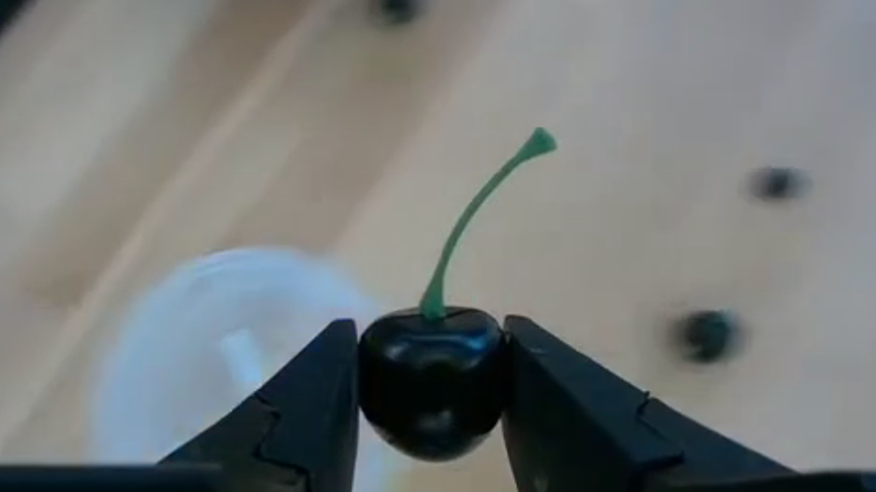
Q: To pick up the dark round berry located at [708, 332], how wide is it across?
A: 2.5 centimeters
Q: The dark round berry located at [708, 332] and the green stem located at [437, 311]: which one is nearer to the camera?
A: the green stem
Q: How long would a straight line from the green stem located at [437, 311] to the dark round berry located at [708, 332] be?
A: 23.6 centimeters
